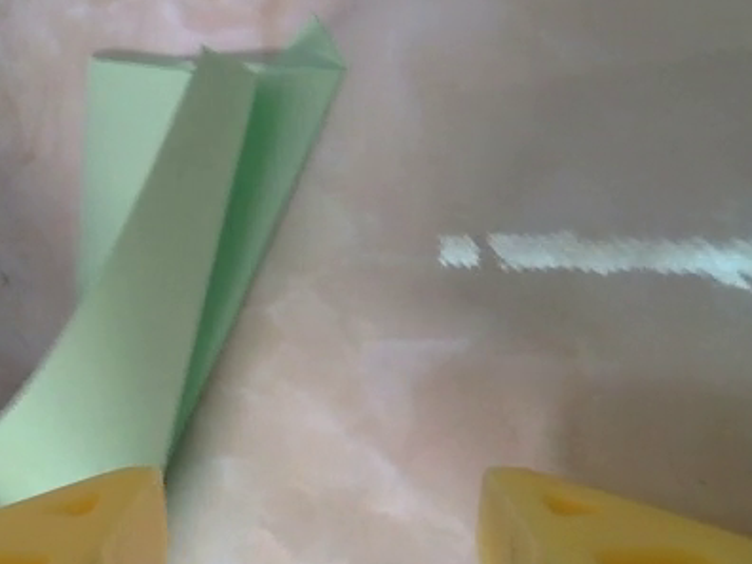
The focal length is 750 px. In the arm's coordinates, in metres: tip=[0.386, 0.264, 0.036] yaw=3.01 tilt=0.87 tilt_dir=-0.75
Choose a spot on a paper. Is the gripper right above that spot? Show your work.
Paper: pixel (198, 145)
Spot straight below the gripper: (436, 459)
Gap right in the image: about -0.035 m
Gap up in the image: about 0.048 m
Image right, in the arm's axes = (cos(yaw), sin(yaw)) = (cos(3.01), sin(3.01)) = (-0.991, 0.131)
Image up, in the arm's axes = (-sin(yaw), cos(yaw)) = (-0.131, -0.991)
Move = gap right * image right + gap up * image up = -0.035 * (-0.991, 0.131) + 0.048 * (-0.131, -0.991) = (0.028, -0.052) m
Target = tip + move = (0.386, 0.264) + (0.028, -0.052) = (0.414, 0.212) m
Distance to move = sqrt(0.028^2 + (-0.052)^2) = 0.059 m
Lined up (within 0.02 m)? 0.059 >= 0.02, so no
